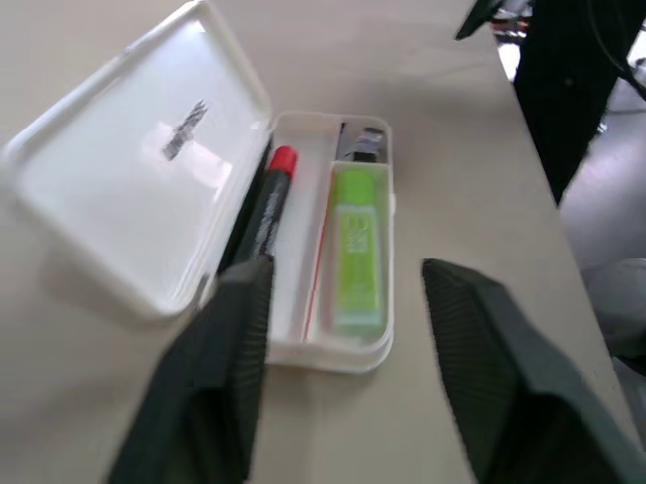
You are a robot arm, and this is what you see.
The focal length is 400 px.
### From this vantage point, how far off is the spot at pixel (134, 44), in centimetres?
16.9 centimetres

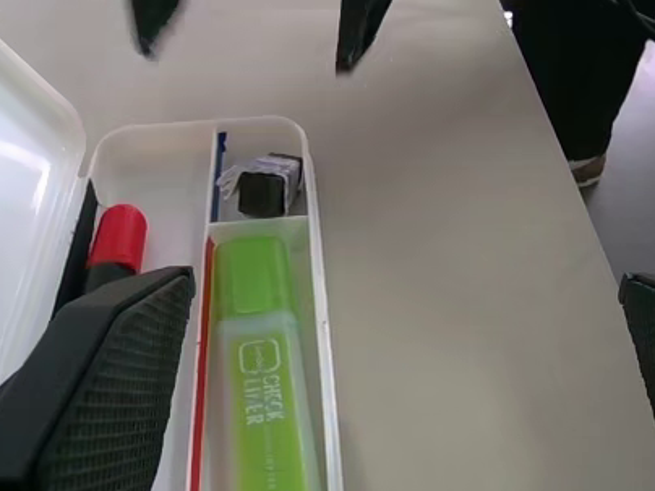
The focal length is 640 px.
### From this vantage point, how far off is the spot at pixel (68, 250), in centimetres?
21.5 centimetres

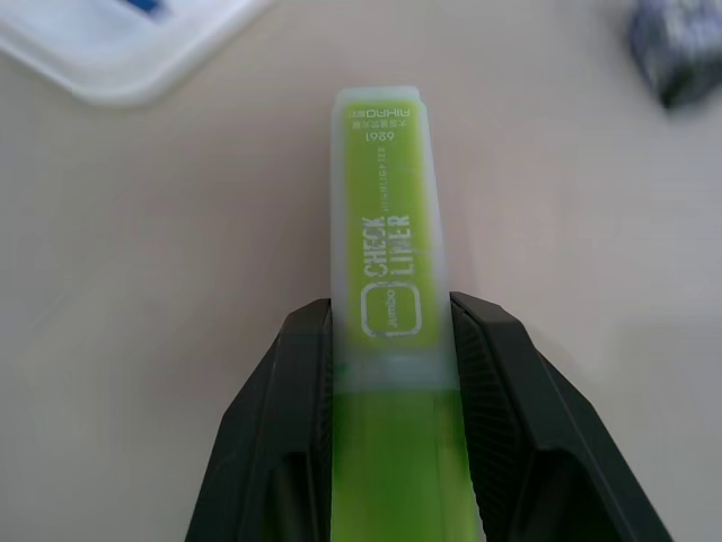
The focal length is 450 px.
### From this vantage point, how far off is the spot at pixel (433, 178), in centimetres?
10.3 centimetres

